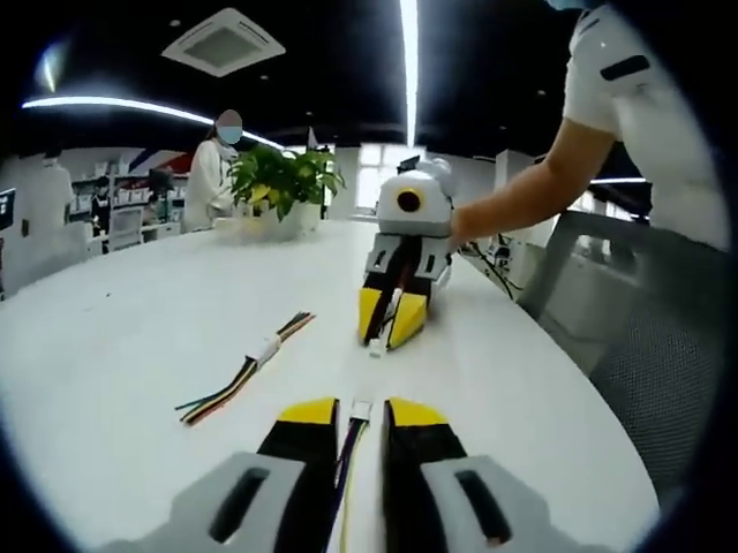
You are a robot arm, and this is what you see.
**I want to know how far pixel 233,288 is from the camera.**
11.6 in, roughly.

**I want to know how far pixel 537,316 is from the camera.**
11.0 in, roughly.

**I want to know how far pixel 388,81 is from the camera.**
101.3 in, roughly.

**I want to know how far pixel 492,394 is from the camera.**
5.4 in, roughly.

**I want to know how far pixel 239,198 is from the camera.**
26.9 in, roughly.

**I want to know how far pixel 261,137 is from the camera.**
183.3 in, roughly.

